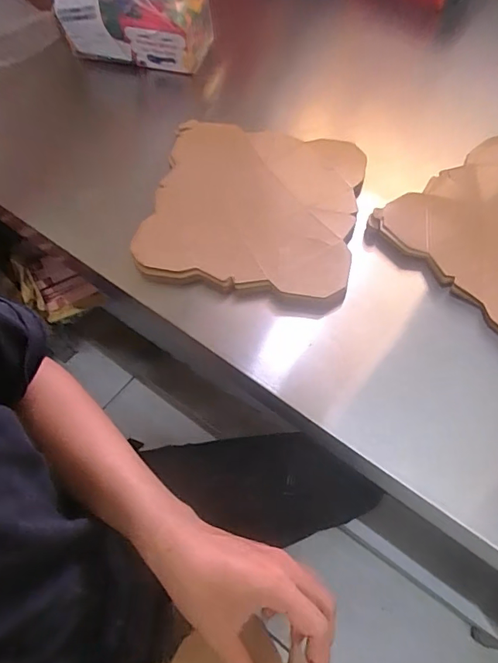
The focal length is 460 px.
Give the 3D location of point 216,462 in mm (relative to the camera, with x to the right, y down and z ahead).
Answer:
(-44, 184, 637)

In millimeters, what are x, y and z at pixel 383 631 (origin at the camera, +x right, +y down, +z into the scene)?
(308, 685, 995)

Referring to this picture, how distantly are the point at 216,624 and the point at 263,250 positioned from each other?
357mm

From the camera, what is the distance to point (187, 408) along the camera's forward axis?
3.752 ft

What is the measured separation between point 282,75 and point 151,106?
0.474 meters

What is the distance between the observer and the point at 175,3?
0.673 meters

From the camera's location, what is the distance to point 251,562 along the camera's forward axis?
33.5 cm

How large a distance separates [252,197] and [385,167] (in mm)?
739

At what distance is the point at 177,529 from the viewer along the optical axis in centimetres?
35.1

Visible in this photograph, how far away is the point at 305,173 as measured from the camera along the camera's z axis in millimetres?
568

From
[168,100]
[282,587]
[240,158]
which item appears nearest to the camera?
[282,587]

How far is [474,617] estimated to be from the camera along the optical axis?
0.839m

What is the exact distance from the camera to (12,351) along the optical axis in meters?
0.373

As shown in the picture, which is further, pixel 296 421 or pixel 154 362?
pixel 154 362

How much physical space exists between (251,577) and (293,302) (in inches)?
10.86

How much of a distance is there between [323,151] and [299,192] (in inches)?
3.47

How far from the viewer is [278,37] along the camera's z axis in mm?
1043

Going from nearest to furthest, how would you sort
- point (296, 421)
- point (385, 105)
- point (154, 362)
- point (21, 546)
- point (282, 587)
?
point (21, 546), point (282, 587), point (296, 421), point (385, 105), point (154, 362)

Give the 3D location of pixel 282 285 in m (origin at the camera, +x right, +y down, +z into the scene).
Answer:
(0.037, -0.048, 0.494)

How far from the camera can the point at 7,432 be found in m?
0.311

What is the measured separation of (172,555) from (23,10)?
3.021 feet

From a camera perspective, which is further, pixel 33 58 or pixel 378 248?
pixel 33 58

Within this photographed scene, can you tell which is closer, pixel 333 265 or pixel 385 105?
pixel 333 265
